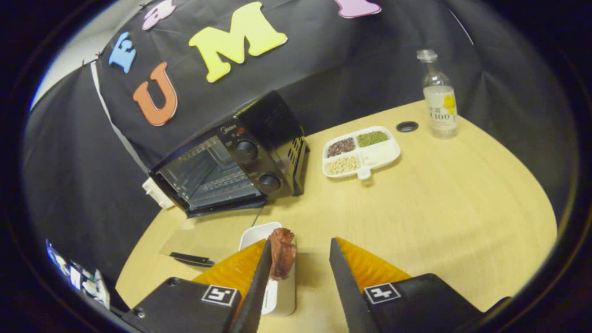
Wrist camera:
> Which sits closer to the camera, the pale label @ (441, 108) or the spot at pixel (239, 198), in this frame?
The pale label @ (441, 108).
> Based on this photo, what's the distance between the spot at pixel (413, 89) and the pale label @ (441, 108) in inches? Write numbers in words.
Fourteen inches.
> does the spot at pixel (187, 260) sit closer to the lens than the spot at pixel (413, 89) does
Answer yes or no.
Yes.
